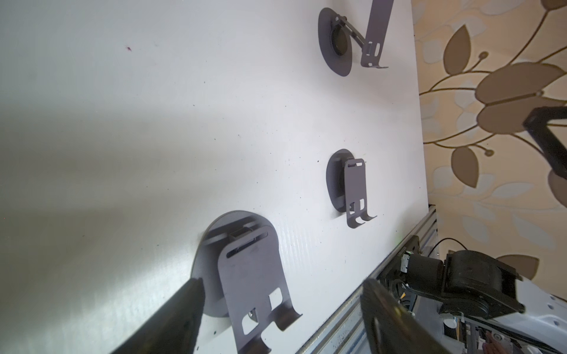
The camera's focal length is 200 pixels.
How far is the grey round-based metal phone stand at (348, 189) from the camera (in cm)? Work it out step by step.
Actual span ≈ 10.5 cm
Edges: (341, 149), (356, 227)
Span in pixels = √((356 − 341)² + (227 − 149)²) = 79 px
Distance = focal length × actual span / span in pixels = 200 × 10.5 / 79 = 26.6 cm
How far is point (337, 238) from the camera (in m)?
0.274
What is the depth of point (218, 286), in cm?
16.4
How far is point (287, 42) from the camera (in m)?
0.224
